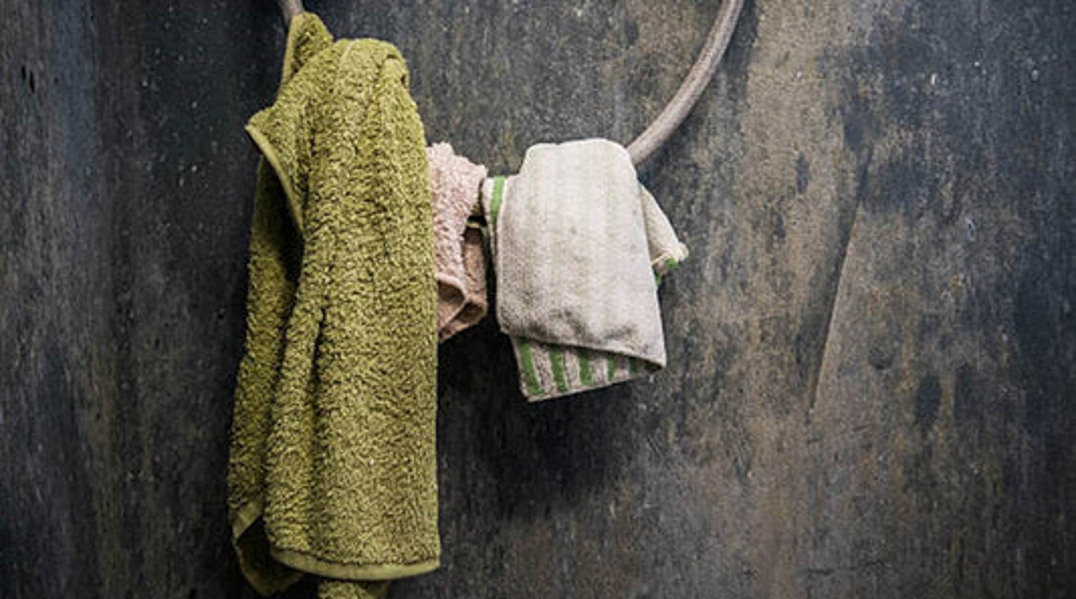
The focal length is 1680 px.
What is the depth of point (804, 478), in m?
1.666
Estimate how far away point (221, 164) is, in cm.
151.2
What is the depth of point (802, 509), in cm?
166.7
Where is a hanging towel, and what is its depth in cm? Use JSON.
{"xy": [578, 267], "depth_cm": 140.1}
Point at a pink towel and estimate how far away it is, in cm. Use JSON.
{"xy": [457, 241], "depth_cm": 141.0}
